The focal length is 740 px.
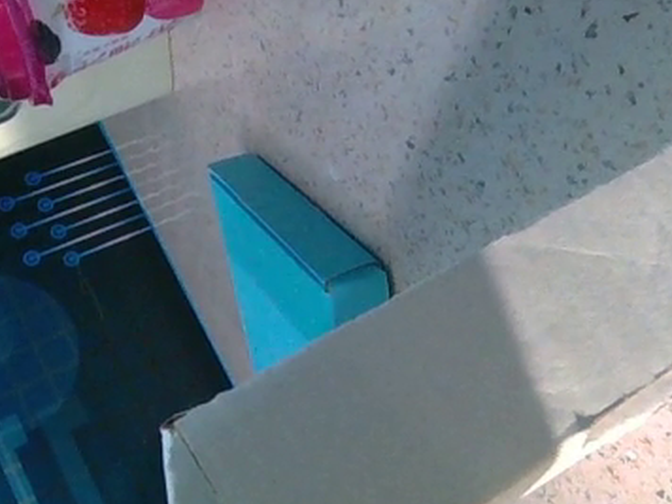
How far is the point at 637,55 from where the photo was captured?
17.0cm

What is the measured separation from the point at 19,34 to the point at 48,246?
535 millimetres

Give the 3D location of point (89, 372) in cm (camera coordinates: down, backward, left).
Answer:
(13.1, -78.2, 26.6)

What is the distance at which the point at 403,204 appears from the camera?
0.955 ft

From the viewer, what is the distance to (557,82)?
0.195 m

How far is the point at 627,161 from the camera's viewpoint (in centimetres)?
18.3

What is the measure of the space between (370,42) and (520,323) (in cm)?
19.0

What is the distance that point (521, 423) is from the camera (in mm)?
90

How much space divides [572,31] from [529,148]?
0.038m

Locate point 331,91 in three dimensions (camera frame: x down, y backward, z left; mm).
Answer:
(-65, -309, 2)

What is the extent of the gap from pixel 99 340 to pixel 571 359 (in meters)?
0.763

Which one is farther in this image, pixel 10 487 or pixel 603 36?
pixel 10 487

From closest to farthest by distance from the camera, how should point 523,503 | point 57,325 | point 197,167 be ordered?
point 523,503, point 197,167, point 57,325

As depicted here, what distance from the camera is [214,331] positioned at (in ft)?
2.394

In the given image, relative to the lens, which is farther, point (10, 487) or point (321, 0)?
point (10, 487)

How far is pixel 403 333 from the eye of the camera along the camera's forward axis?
0.094 metres

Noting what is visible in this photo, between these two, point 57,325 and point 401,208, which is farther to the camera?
point 57,325

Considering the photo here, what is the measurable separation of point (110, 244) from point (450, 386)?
0.800 meters

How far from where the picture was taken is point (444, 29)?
228 millimetres

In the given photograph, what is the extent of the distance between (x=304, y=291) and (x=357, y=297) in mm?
30

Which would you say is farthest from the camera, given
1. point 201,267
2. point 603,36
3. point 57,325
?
point 57,325

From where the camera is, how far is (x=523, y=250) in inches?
4.10

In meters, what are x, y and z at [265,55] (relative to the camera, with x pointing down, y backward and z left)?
(-0.091, -0.354, 0.033)
